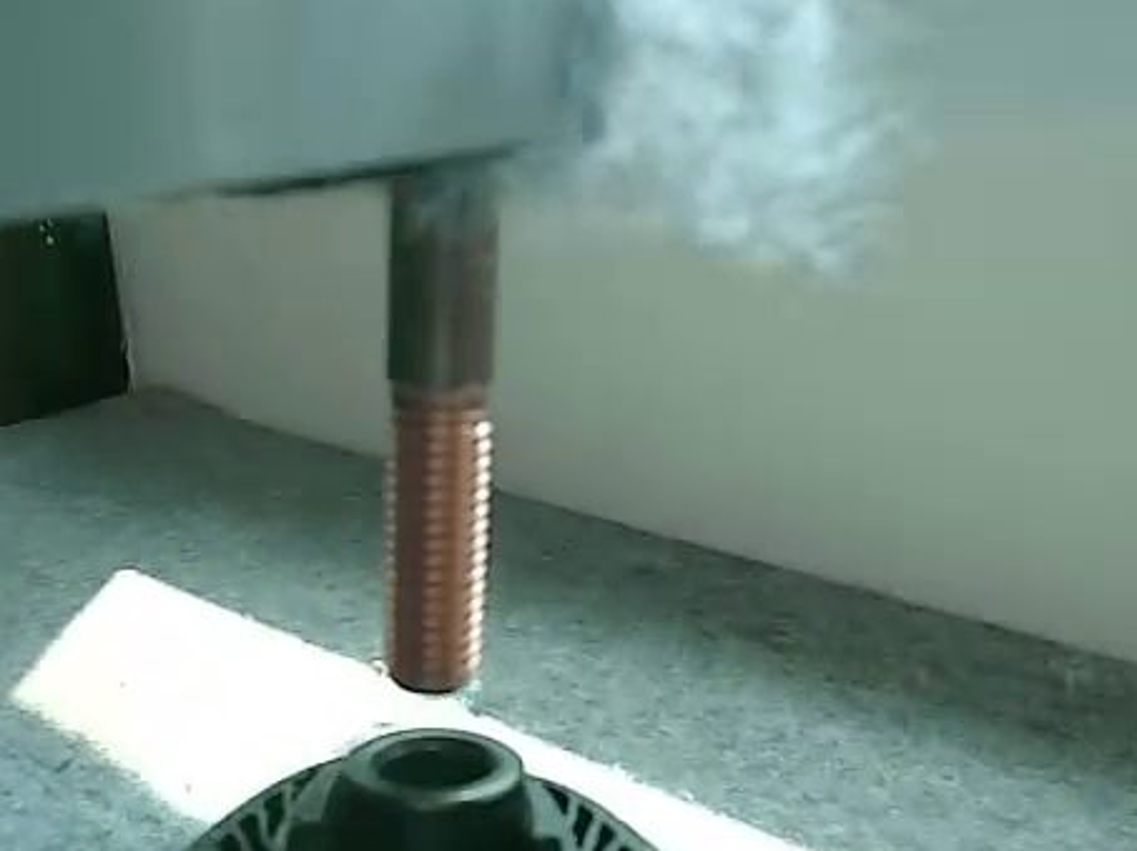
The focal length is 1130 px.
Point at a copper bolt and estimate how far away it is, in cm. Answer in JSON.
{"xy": [443, 242], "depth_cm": 9.4}
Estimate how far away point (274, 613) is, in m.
0.48
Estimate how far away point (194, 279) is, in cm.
70.7
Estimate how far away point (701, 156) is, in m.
0.09
